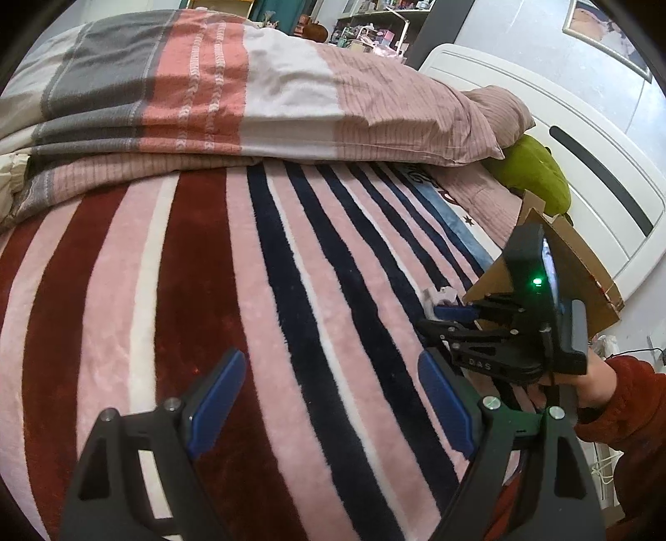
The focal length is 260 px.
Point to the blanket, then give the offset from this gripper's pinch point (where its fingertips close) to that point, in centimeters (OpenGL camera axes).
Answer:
(200, 292), offset (-11.6, 2.5, -7.6)

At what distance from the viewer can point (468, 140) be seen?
481 millimetres

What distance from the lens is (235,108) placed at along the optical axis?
297 millimetres

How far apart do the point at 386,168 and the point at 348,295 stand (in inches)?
17.24

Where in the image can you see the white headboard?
[582,137]

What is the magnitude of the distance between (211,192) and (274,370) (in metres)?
0.254

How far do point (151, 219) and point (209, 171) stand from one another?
0.143 metres

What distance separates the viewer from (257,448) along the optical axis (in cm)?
14.1

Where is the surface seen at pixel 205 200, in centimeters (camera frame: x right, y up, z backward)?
(-16.5, 10.6, -29.0)

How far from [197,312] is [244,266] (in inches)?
2.74

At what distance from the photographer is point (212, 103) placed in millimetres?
280

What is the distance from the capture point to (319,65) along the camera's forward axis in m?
0.350

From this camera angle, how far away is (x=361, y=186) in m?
0.458

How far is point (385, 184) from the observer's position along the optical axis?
50.0 centimetres

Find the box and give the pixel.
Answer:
(578,267)

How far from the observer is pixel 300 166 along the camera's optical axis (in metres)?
0.439

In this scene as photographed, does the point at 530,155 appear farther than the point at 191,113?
Yes

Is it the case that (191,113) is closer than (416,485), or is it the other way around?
(416,485)

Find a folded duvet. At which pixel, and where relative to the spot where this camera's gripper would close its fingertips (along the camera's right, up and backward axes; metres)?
(217, 96), offset (-0.173, 0.316, -0.152)

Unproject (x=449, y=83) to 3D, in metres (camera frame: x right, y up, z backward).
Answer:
(0.606, 1.021, -0.914)

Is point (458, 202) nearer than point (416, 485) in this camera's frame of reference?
No
